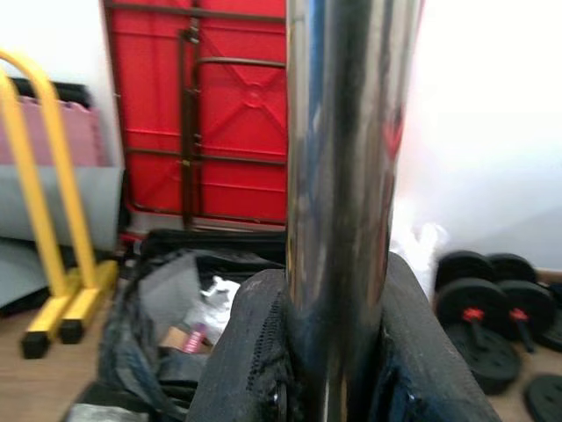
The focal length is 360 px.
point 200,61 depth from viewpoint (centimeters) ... 100.0
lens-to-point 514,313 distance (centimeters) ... 103.3
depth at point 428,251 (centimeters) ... 107.1
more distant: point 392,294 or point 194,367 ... point 194,367
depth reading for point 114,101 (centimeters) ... 108.7
